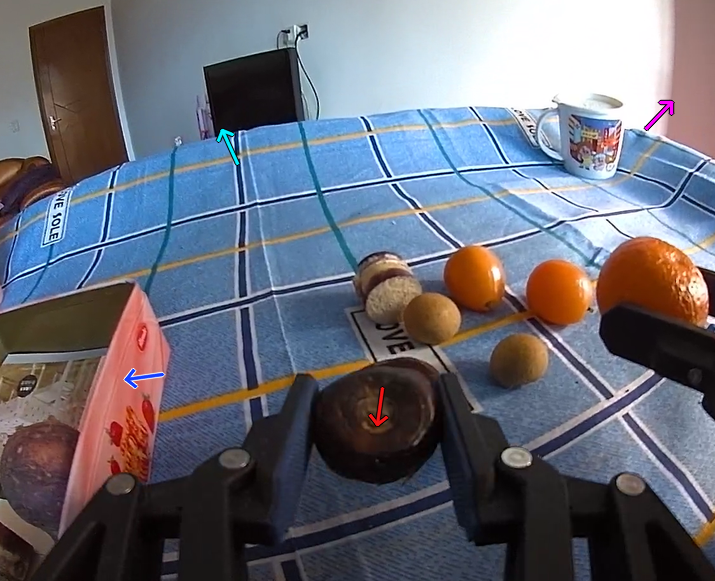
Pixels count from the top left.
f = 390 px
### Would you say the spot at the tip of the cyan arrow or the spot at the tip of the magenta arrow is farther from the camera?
the spot at the tip of the cyan arrow

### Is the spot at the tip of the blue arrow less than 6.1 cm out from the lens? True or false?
false

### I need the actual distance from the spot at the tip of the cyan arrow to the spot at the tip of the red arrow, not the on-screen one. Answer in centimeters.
217.5 cm

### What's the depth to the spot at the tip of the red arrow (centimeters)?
9.8 cm

